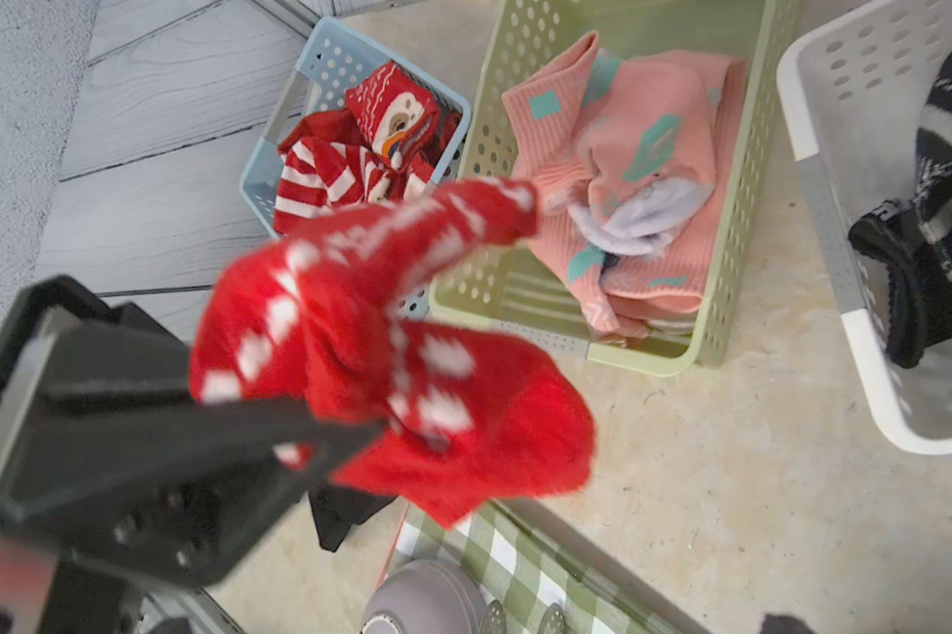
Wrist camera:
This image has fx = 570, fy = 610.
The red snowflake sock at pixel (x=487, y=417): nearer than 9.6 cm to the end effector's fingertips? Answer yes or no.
Yes
